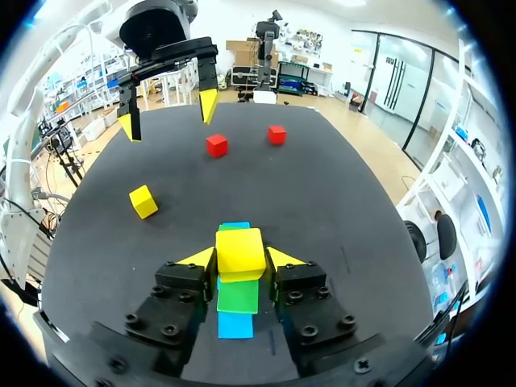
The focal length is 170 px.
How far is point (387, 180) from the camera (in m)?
1.51
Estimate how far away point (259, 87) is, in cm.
216.2
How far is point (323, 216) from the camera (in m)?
0.24
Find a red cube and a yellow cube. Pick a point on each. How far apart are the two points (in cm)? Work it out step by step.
Red cube: at (215, 143), depth ≈ 30.0 cm
Yellow cube: at (142, 201), depth ≈ 20.0 cm
Offset in the image plane ≈ 13.1 cm
Depth offset = 30.0 − 20.0 = 10.0 cm
Distance = √(offset in the image plane² + depth offset²) = √(13.1² + 10.0²) = 16.5 cm
